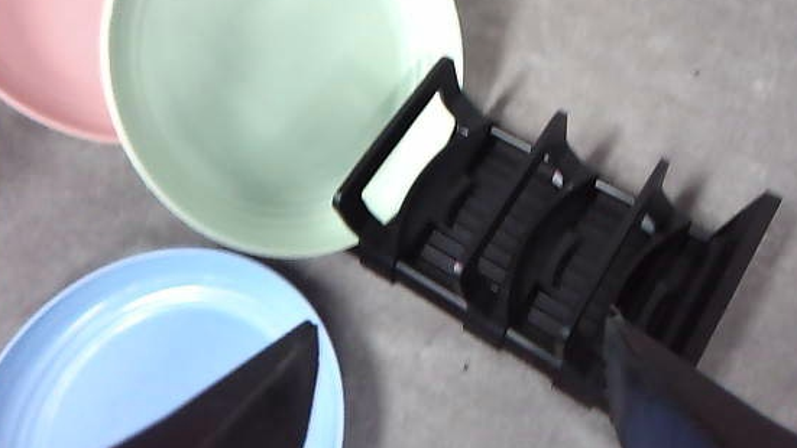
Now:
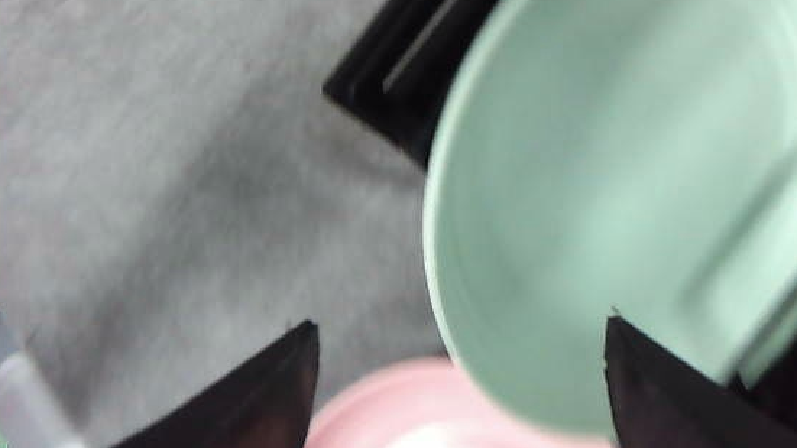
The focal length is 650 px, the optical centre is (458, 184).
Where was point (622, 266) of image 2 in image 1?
[282, 134]
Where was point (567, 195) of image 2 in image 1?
[231, 66]
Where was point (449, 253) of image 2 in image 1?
[124, 69]
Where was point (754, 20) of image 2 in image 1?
out of view
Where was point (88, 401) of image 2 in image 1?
out of view
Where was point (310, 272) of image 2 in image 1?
[17, 217]
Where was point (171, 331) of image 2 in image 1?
out of view
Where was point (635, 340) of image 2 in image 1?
on the gripper
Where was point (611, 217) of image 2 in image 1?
[269, 92]
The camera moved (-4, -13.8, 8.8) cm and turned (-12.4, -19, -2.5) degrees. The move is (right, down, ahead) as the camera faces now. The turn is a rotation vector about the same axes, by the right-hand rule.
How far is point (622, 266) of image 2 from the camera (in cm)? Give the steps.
Match in image 1: (282, 134)
Lens distortion: small
With the camera's turn undone = (282, 134) rotated by (12.4, 19, 2.5) degrees = (505, -12)
Disparity in y = -12 − 266 = -278 px
Pixels from centre = -12 − 184 = -196 px
Depth = (focal length × move down − pixels from centre × move ahead) ÷ disparity = (650 × (-13.8) − (-196) × 8.8) ÷ (-278) = (-8970 − (-1724.8)) ÷ (-278) = -7245.2 ÷ (-278) = 26.1 cm
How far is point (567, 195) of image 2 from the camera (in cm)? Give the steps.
Match in image 1: (231, 66)
Lens distortion: small
With the camera's turn undone = (231, 66) rotated by (12.4, 19, 2.5) degrees = (457, -83)
Disparity in y = -83 − 195 = -278 px
Pixels from centre = -83 − 184 = -267 px
Depth = (focal length × move down − pixels from centre × move ahead) ÷ disparity = (650 × (-13.8) − (-267) × 8.8) ÷ (-278) = (-8970 − (-2349.6)) ÷ (-278) = -6620.4 ÷ (-278) = 23.8 cm
